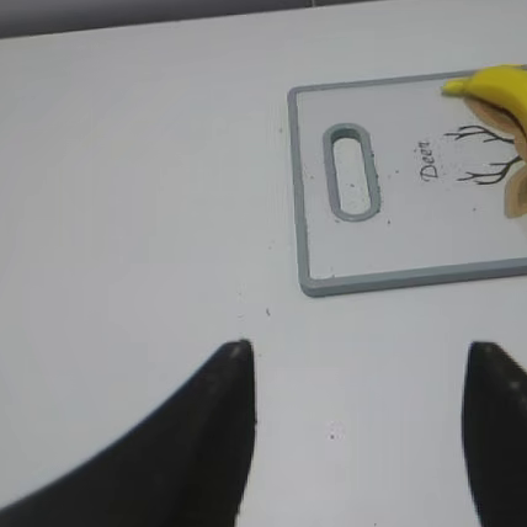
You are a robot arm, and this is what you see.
### Need to know: does aligning with the plastic banana @ (x=512, y=89) require a leftward move of the jaws? Reply YES or NO.
NO

### From the tips of the fingers, how far forward along the approach axis is the plastic banana @ (x=512, y=89) (m)?
0.396 m

### Give the lateral move that would center the gripper on the board @ (x=414, y=176). I need it in m.
Right 0.048 m

### What is the distance between the camera and the board @ (x=414, y=176) (m)?
0.475 m

### Find how much the plastic banana @ (x=512, y=89) is above or below the end effector axis, per the wrist camera. I need it in m.
Up 0.005 m

